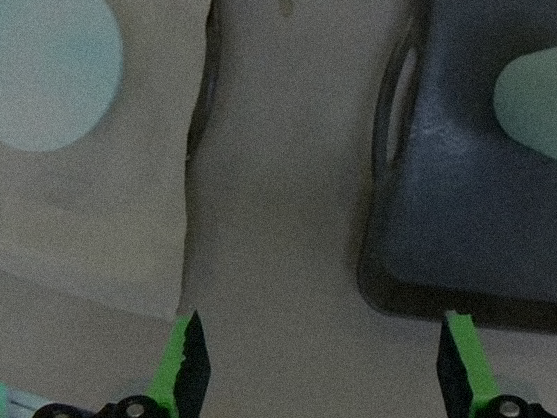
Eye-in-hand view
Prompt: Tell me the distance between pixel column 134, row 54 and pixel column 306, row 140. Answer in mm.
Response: ~135 mm

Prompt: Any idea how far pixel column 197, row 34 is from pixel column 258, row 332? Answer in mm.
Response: ~224 mm

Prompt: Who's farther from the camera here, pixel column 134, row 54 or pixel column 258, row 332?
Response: pixel column 258, row 332

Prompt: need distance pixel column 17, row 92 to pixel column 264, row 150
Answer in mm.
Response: ~174 mm

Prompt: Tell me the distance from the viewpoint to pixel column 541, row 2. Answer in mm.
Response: ~312 mm

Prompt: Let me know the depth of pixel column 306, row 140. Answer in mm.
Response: ~350 mm

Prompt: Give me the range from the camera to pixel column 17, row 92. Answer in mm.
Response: ~294 mm

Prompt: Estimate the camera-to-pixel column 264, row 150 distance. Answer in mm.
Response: ~353 mm

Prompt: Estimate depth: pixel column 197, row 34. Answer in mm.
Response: ~316 mm

